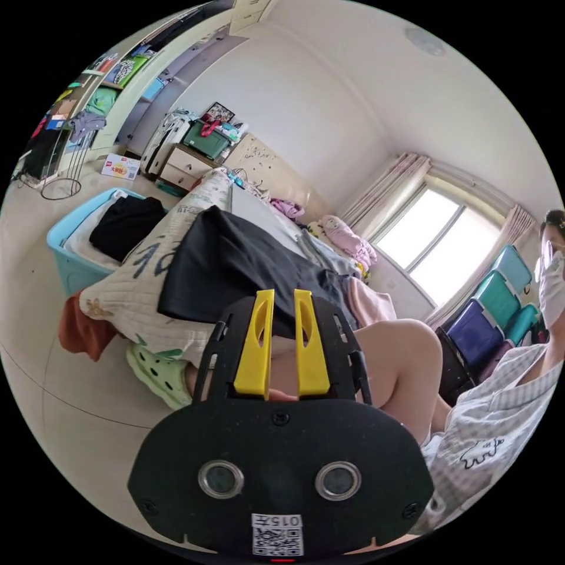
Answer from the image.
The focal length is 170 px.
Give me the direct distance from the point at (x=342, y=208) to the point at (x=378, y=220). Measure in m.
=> 0.78 metres
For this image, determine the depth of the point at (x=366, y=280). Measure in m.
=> 1.98 metres
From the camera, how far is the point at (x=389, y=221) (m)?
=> 2.17 metres
